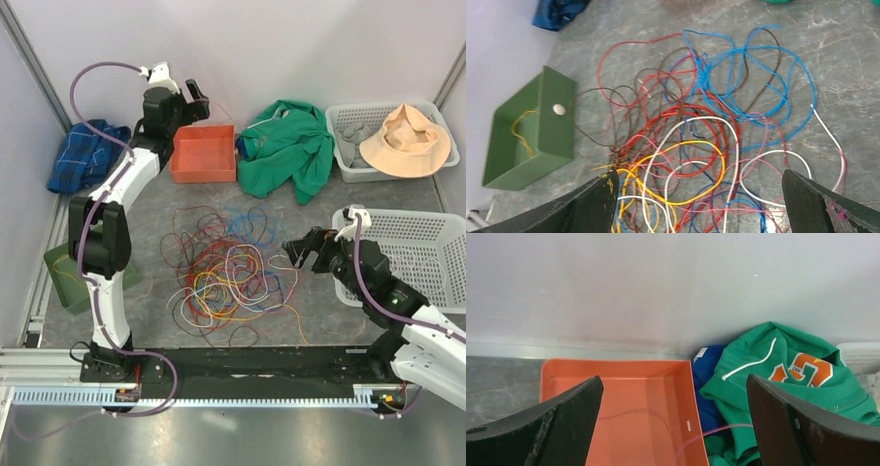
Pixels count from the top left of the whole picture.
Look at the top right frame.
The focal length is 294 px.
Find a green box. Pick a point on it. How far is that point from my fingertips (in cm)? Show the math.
Where the fingertips would meet: pixel (700, 177), depth ≈ 14.9 cm
Green box: pixel (541, 106), depth ≈ 50.5 cm
Forward = object depth - fingertip depth = 50.5 - 14.9 = 35.6 cm
Right of the fingertips ≈ -28.0 cm
Down from the fingertips ≈ -7.3 cm
Total distance = sqrt(forward^2 + right^2 + down^2) = sqrt(35.6^2 + (-28.0)^2 + (-7.3)^2) = 45.9 cm
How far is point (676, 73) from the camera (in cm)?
44.5
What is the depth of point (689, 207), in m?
0.36
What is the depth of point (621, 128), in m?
0.48
